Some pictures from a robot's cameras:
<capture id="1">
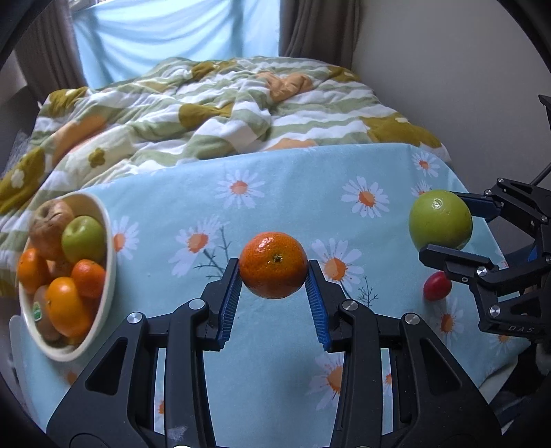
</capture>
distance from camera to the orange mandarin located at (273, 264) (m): 0.098
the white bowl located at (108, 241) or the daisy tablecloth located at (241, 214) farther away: daisy tablecloth
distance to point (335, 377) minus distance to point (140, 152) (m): -0.368
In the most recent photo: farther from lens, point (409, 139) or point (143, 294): point (409, 139)
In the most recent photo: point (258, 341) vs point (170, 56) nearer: point (258, 341)
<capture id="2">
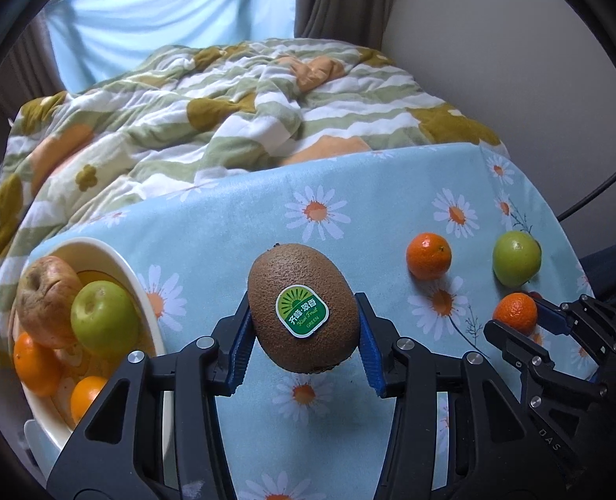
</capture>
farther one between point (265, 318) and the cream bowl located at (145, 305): cream bowl located at (145, 305)
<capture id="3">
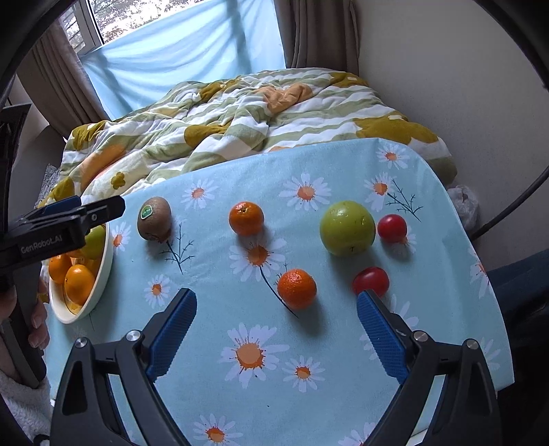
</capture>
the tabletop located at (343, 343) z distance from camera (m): 0.166
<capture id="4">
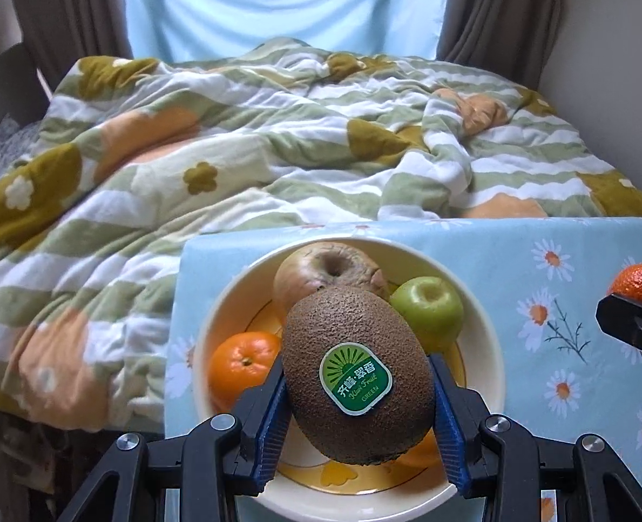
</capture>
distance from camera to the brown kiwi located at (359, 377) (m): 0.089
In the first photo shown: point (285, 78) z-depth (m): 0.716
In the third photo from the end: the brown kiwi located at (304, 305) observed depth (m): 0.093
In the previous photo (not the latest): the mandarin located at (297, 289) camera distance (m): 0.165
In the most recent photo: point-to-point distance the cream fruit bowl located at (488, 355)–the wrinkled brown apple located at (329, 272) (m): 0.118
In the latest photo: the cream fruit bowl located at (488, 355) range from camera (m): 0.193
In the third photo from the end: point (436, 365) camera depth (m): 0.069
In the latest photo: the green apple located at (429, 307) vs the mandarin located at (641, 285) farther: green apple
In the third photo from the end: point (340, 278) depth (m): 0.107
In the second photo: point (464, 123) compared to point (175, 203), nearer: point (175, 203)
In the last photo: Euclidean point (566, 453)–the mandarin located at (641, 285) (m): 0.094
